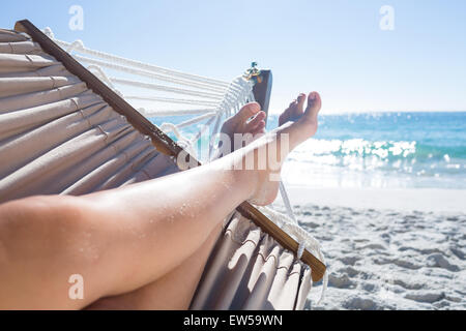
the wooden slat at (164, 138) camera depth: 1405 millimeters.
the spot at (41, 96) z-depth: 1257 millimeters.
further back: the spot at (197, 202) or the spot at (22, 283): The spot at (197, 202).
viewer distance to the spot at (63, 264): 837 millimeters.
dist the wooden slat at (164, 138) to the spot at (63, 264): 609 millimeters.
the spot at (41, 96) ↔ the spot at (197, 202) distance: 490 millimeters.
